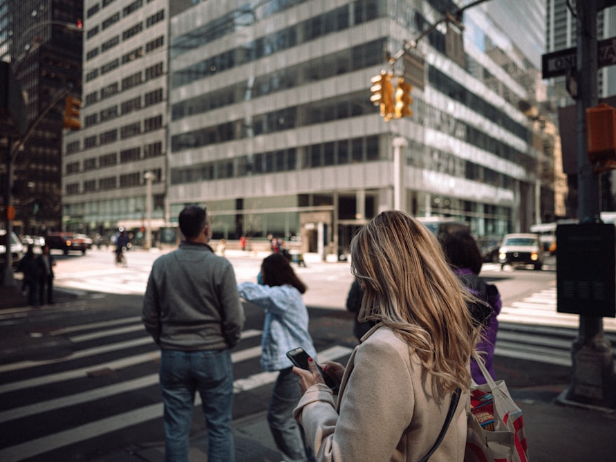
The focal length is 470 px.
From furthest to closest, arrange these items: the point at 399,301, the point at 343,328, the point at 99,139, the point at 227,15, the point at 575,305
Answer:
the point at 99,139 > the point at 227,15 > the point at 343,328 > the point at 575,305 > the point at 399,301

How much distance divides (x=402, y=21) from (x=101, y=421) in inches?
1498

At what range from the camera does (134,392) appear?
6.03m

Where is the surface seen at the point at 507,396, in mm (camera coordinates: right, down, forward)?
(755, 628, 1806)

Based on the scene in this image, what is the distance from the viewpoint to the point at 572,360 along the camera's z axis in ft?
18.3

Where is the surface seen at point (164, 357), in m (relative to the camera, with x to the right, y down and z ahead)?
(-1.00, 0.89, 3.29)

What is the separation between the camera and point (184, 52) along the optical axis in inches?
2071

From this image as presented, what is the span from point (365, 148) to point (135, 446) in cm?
3425

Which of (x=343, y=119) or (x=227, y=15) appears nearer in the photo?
(x=343, y=119)

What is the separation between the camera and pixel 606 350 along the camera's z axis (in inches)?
213

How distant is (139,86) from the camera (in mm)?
61911

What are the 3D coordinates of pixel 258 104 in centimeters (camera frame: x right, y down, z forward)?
(-463, -1194, 4432)

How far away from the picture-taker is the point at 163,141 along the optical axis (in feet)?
189

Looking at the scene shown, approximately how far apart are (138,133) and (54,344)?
2286 inches

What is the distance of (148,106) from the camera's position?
2363 inches

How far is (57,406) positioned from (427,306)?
215 inches

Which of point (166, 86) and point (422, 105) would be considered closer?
point (422, 105)

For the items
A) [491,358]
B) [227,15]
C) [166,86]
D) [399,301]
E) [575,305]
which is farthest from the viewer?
[166,86]

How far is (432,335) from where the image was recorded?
155 centimetres

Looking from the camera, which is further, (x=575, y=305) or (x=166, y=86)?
(x=166, y=86)

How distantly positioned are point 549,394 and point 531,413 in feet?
3.12

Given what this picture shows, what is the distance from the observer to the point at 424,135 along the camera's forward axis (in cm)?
3980

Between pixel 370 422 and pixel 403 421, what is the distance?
10cm
